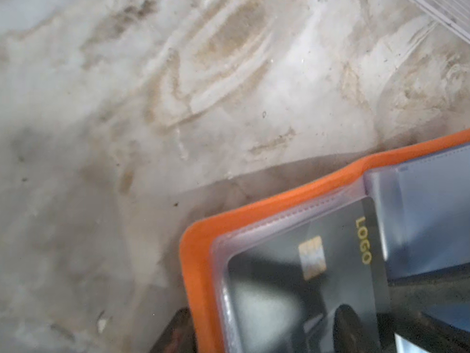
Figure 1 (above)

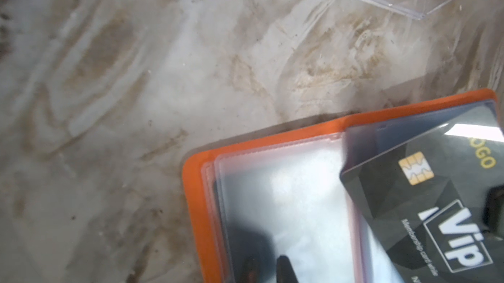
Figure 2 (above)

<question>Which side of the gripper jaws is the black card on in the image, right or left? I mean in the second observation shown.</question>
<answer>right</answer>
